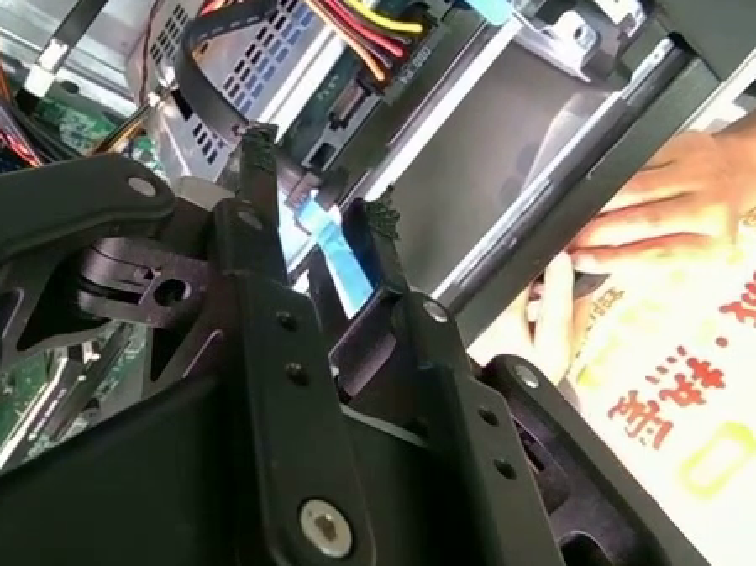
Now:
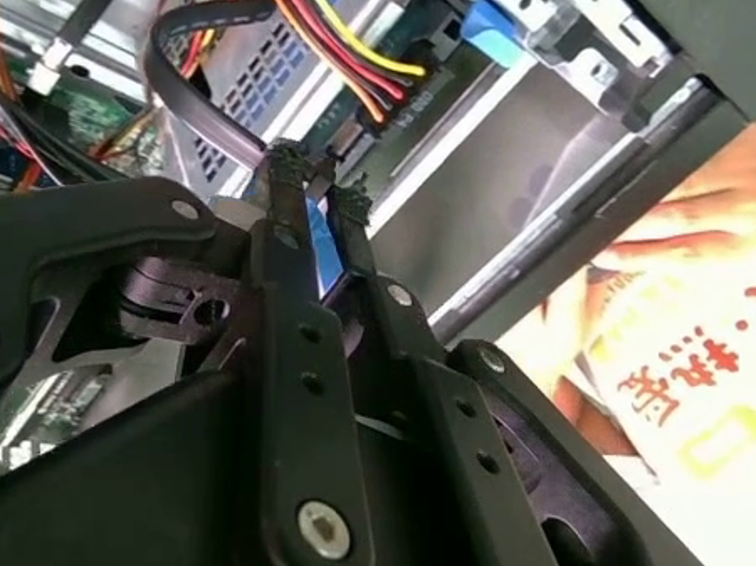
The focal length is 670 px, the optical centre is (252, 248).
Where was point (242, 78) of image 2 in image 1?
[239, 65]
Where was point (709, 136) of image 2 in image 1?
[688, 96]
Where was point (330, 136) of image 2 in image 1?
[331, 104]
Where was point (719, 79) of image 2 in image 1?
[692, 36]
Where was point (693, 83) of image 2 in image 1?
[666, 43]
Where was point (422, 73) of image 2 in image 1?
[420, 29]
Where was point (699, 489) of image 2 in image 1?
[698, 510]
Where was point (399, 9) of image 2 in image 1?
out of view
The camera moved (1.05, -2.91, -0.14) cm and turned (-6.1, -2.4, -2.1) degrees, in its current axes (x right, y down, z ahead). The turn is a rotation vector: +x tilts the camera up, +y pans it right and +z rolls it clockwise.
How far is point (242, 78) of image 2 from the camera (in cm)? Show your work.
Same point in image 1: (239, 65)
Lens distortion: small
Corrected for the turn = (239, 65) rotated by (6.1, 2.4, 2.1) degrees = (275, -14)
Shift in y = -14 − 78 = -92 px
Pixels from centre = -14 − 248 = -262 px
Depth = (focal length × move down − pixels from centre × move ahead) ÷ shift = (670 × (-2.91) − (-262) × (-0.14)) ÷ (-92) = (-1949.7 − 36.68) ÷ (-92) = -1986.38 ÷ (-92) = 21.6 cm
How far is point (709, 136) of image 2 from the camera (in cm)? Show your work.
Same point in image 1: (688, 96)
Lens distortion: too large to triangulate
Estimated depth ≈ 18.6 cm
